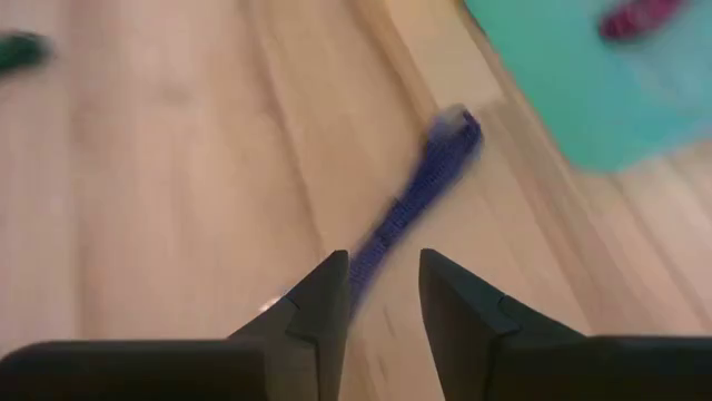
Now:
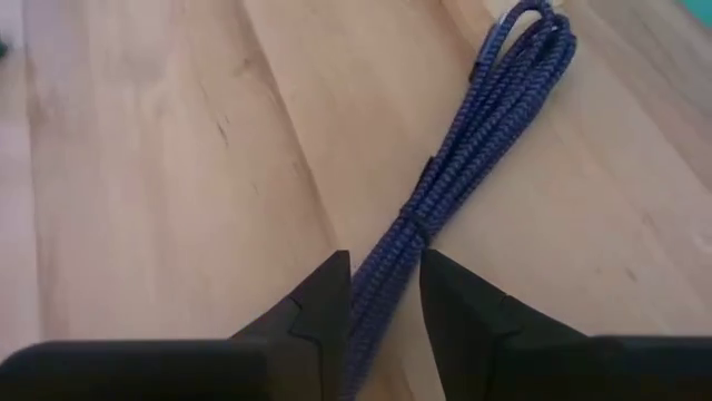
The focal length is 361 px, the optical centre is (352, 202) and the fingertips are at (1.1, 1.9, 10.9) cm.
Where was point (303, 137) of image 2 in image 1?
[302, 169]
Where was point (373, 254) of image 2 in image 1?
[353, 261]
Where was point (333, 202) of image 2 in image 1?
[322, 221]
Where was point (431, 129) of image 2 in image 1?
[391, 176]
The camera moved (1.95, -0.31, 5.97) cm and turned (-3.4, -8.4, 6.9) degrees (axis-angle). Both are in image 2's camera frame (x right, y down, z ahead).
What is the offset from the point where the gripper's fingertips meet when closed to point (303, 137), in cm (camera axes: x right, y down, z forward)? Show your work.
Match in image 1: (302, 169)
Lens distortion: small
Without the rotation = (302, 169) rotated by (3.4, 8.4, -6.9) degrees = (350, 151)
Disparity in x = 350 - 303 = 47 px
Pixels from centre = 350 - 352 = -2 px
Depth = (focal length × move right - pixels from centre × move ahead) / disparity = (361 × 1.95 - (-2) × 5.97) / 47 = (703.95 - (-11.94)) / 47 = 715.89 / 47 = 15.2 cm
Right of the camera = (x - centre x) × depth / focal length = (303 - 352) × 15.2 / 361 = -2.1 cm
Down from the camera = (y - centre y) × depth / focal length = (137 - 202) × 15.2 / 361 = -2.7 cm
Offset = (right, down, depth) - fingertips = (-2.1, -2.7, 15.2) - (1.1, 1.9, 10.9) = (-3.2, -4.6, 4.3) cm
Between the fingers? no
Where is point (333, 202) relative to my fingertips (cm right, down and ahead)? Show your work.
Match in image 1: (322, 221)
Lens distortion: small
Without the rotation = (322, 221) rotated by (3.4, 8.4, -6.9) degrees = (376, 200)
Disparity in x = 376 - 333 = 43 px
Pixels from centre = 376 - 352 = 24 px
Depth = (focal length × move right - pixels from centre × move ahead) / disparity = (361 × 1.95 - 24 × 5.97) / 43 = (703.95 - 143.28) / 43 = 560.67 / 43 = 13.0 cm
Right of the camera = (x - centre x) × depth / focal length = (333 - 352) × 13.0 / 361 = -0.7 cm
Down from the camera = (y - centre y) × depth / focal length = (202 - 202) × 13.0 / 361 = 0.0 cm
Offset = (right, down, depth) - fingertips = (-0.7, 0.0, 13.0) - (1.1, 1.9, 10.9) = (-1.8, -1.9, 2.1) cm
Between the fingers? no
